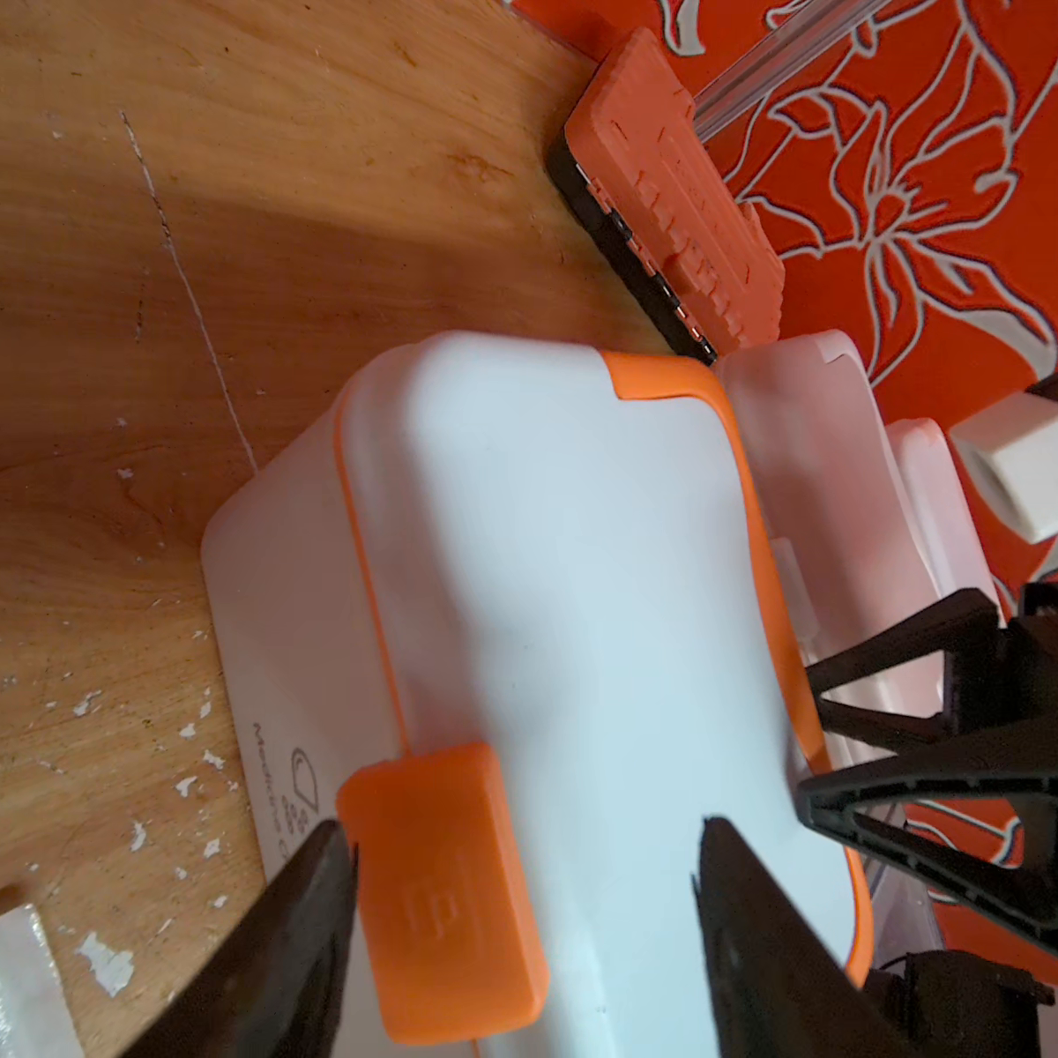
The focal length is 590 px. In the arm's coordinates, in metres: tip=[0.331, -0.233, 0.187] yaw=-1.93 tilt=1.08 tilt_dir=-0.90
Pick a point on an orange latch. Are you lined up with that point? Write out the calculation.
Orange latch: at (444, 881)
Where the gripper would land if lowered vertically: (477, 841)
Error right in the image ≈ -0.002 m
Error up in the image ≈ -0.005 m
Image right, in the arm's axes = (cos(yaw), sin(yaw)) = (cos(-1.93), sin(-1.93)) = (-0.352, -0.936)
Image up, in the arm's axes = (-sin(yaw), cos(yaw)) = (0.936, -0.352)
Move = error right × image right + error up × image up = -0.002 × (-0.352, -0.936) + (-0.005) × (0.936, -0.352) = (-0.004, 0.004) m
Target = tip + move = (0.331, -0.233) + (-0.004, 0.004) = (0.327, -0.229) m
Distance to move = √((-0.004)² + 0.004²) = 0.006 m
Lined up (within 0.02 m)? 0.006 < 0.02, so yes
